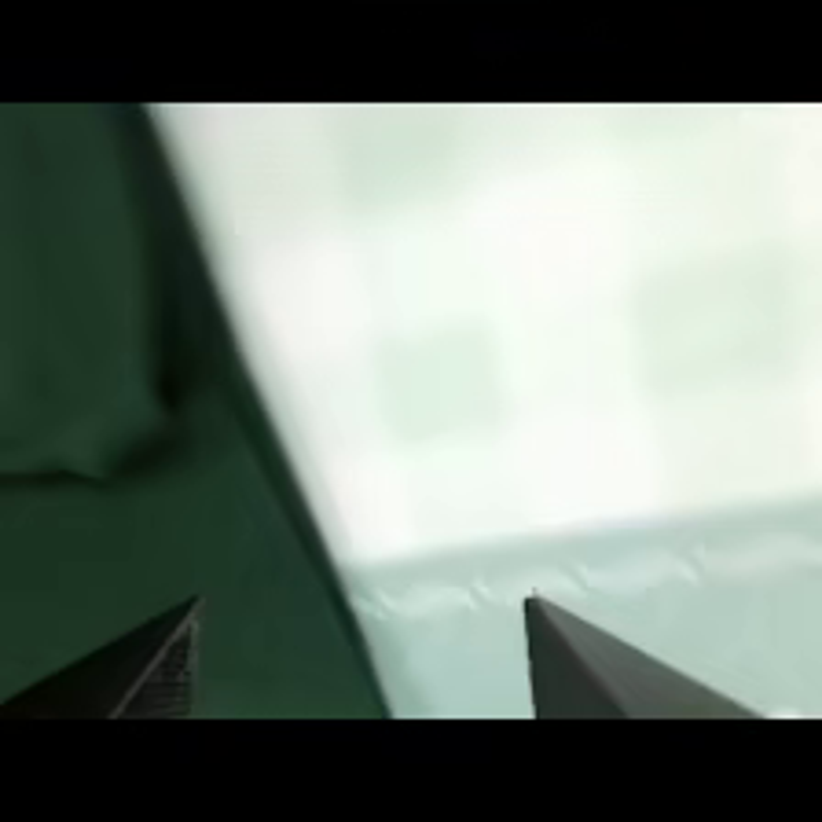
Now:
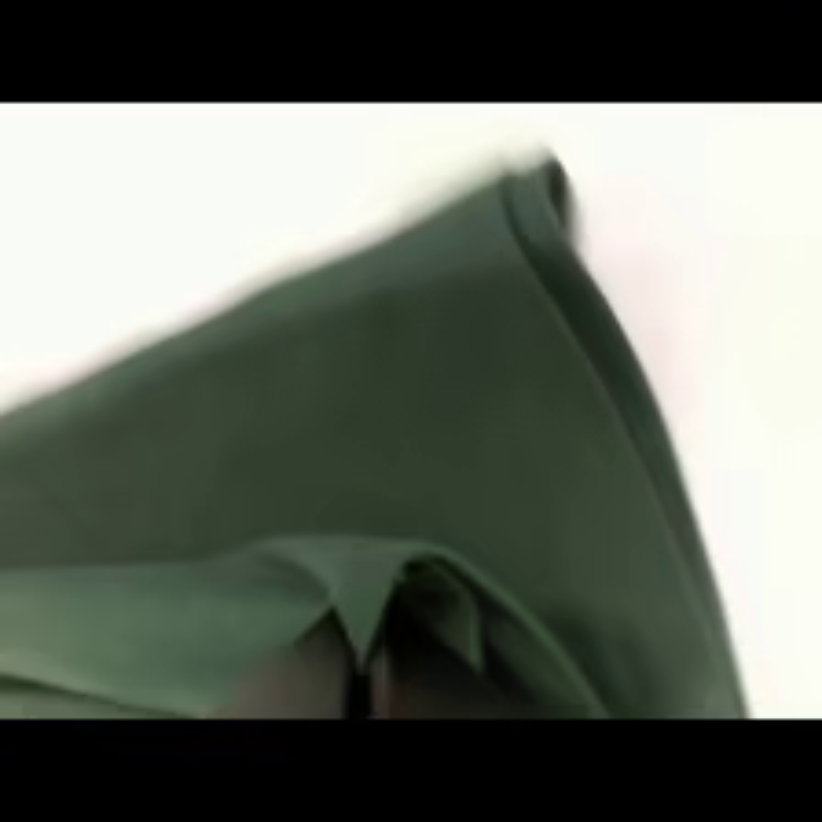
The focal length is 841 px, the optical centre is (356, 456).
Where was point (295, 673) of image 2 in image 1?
on the gripper
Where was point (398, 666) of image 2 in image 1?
on the gripper
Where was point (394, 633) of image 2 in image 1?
on the gripper
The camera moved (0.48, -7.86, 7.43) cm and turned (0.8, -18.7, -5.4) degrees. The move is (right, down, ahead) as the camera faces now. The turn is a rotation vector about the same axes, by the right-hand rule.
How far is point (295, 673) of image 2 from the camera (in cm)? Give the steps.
Same point in image 1: it moves with the camera, so can't triangulate
Depth by eye ~ 14.8 cm
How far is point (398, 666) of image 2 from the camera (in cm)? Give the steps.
Same point in image 1: it moves with the camera, so can't triangulate
Depth by eye ~ 15.4 cm
